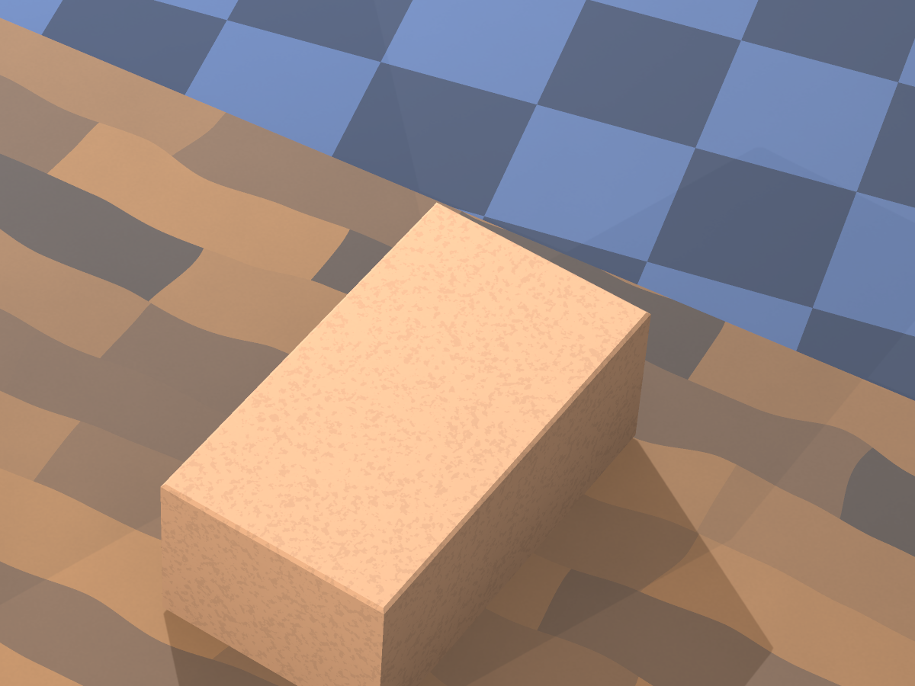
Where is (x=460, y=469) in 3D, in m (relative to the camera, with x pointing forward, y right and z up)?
(0.823, 0.001, -0.028)

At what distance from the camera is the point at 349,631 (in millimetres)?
808

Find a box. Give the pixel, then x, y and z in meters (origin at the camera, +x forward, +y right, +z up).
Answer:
(402,460), at (0.824, -0.012, -0.026)

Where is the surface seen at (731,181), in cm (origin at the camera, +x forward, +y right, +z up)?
(94.8, 6.9, 4.1)

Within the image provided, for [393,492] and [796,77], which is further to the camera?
[796,77]

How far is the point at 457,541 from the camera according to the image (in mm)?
815

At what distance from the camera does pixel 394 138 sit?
95.3 centimetres

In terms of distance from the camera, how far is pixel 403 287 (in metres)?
0.86

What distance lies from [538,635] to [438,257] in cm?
9.0

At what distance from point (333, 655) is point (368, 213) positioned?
0.15 m

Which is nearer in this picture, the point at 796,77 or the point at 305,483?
the point at 305,483

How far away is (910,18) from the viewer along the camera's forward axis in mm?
991

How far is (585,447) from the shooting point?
861 millimetres

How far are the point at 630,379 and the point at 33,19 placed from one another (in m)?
0.21

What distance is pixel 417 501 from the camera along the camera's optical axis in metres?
0.82

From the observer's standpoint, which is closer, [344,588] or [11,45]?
[344,588]

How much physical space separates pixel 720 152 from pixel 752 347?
6.7 centimetres

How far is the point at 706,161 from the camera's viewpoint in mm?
952
